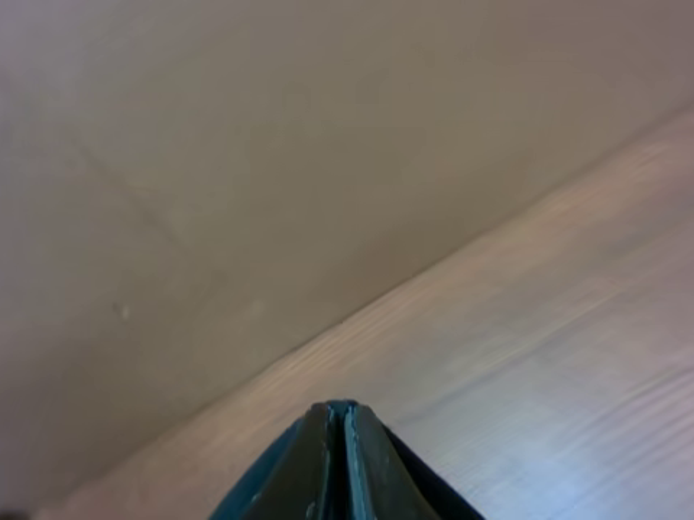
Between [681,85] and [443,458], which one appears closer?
[443,458]

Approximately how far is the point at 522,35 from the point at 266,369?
0.50 metres

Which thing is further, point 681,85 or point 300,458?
point 681,85

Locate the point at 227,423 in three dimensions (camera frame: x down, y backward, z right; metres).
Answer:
(0.218, -0.619, -0.158)

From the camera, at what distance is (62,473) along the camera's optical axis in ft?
2.06

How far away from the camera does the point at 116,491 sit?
63.5 cm

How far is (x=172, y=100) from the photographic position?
1.216ft

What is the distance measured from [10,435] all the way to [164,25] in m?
0.51

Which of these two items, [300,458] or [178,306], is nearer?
[300,458]

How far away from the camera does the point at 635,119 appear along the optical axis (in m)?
0.58

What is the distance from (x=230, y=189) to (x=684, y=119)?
55.5 cm

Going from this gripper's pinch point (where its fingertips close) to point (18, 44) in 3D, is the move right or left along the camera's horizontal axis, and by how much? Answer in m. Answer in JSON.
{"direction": "left", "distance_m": 0.220}

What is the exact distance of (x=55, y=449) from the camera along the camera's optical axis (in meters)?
0.59

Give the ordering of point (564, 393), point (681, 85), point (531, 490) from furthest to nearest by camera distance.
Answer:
point (681, 85), point (564, 393), point (531, 490)

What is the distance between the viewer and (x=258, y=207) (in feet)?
1.53

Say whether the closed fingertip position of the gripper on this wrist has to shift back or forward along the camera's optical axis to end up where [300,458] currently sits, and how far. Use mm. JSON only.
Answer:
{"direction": "back", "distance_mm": 26}

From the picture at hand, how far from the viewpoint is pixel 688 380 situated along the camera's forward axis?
1.386 feet

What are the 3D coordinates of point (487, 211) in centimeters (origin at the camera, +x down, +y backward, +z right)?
(-6.1, -59.5, 17.8)

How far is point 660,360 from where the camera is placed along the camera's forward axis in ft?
1.45

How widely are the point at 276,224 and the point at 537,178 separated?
0.33 metres

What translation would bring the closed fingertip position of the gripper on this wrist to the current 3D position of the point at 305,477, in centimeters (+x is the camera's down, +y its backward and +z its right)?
(-0.5, 3.1, -0.4)

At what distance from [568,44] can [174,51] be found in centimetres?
38.4

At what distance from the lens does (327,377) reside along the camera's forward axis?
23.31 inches

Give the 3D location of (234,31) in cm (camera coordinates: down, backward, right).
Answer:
(-17.6, -35.5, -8.6)

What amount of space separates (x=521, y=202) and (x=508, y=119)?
0.439 feet

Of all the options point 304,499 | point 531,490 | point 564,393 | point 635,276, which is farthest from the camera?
point 635,276

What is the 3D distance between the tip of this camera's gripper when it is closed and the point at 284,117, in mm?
364
